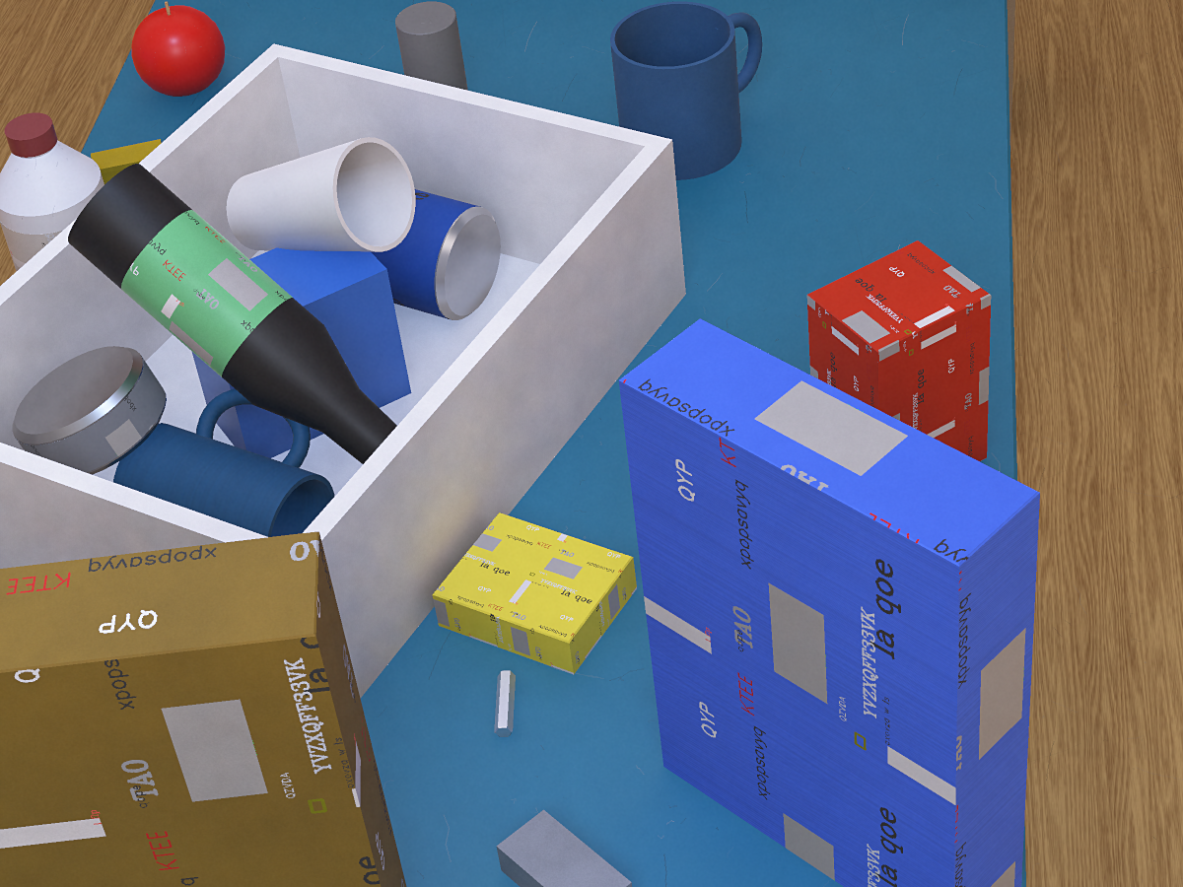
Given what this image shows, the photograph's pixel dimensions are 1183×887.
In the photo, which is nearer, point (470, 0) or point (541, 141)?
point (541, 141)

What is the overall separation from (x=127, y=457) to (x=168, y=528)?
0.437 feet

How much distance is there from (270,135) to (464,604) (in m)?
0.427

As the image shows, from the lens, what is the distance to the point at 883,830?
1057mm

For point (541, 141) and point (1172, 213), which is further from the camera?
point (1172, 213)

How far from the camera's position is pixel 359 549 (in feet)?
3.916

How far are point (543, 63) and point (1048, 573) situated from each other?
2.985ft

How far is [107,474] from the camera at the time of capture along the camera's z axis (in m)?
1.390

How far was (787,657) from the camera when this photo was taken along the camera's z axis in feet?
3.392

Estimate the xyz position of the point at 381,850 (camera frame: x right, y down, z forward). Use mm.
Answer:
(-92, 177, 997)

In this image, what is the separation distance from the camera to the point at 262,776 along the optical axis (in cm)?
92.8

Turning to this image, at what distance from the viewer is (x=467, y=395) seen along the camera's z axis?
1.252m

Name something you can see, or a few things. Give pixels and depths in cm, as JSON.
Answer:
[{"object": "bottle", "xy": [225, 308], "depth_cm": 125.6}]

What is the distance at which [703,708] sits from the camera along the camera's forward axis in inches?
43.94

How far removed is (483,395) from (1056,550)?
121.6cm

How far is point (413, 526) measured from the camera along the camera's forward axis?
1238mm

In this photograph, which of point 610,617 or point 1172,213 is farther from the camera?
point 1172,213

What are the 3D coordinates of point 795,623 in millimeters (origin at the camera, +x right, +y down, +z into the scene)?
(90, 80, 1013)
